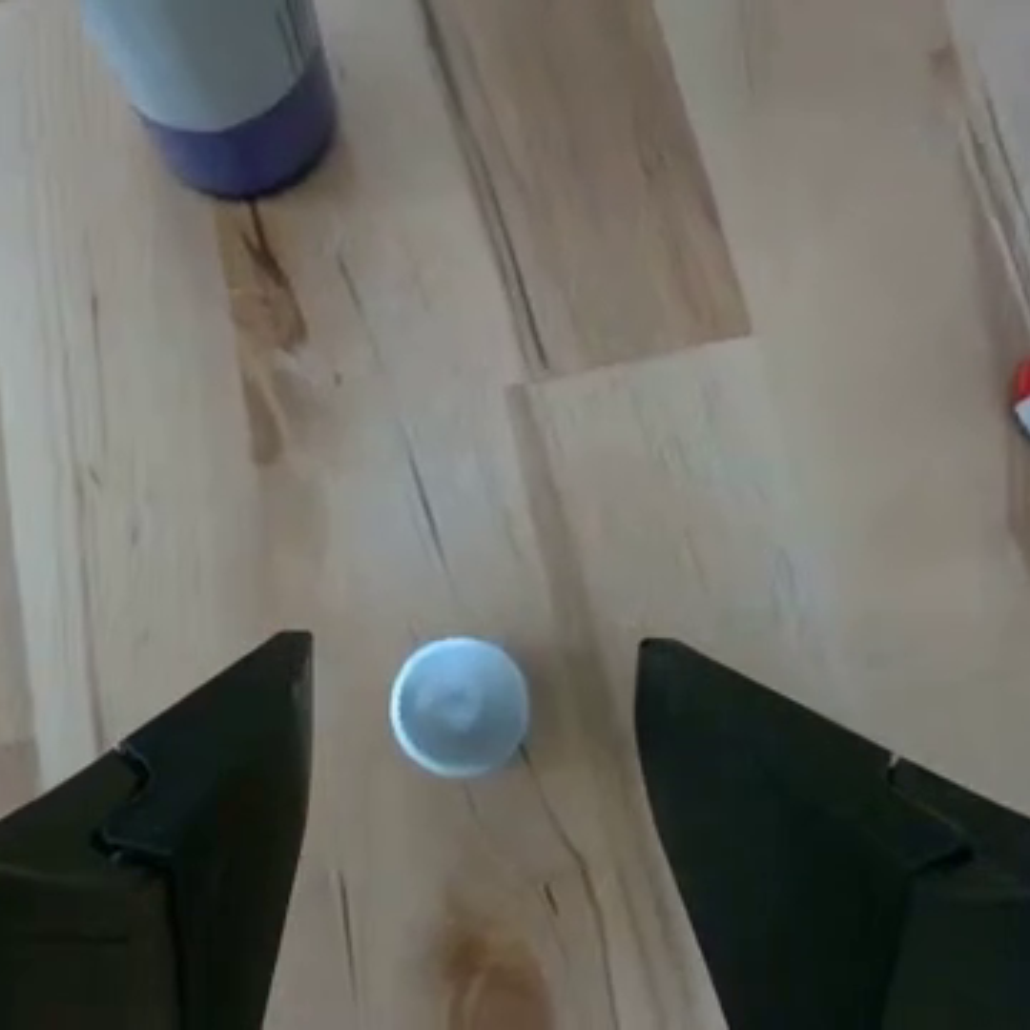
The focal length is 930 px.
How far is the tiny food coloring bottle from me, looking through this camera?
Answer: 11.0 centimeters.
Tell me the width of the tiny food coloring bottle in the real world.
Answer: 1.7 centimeters.
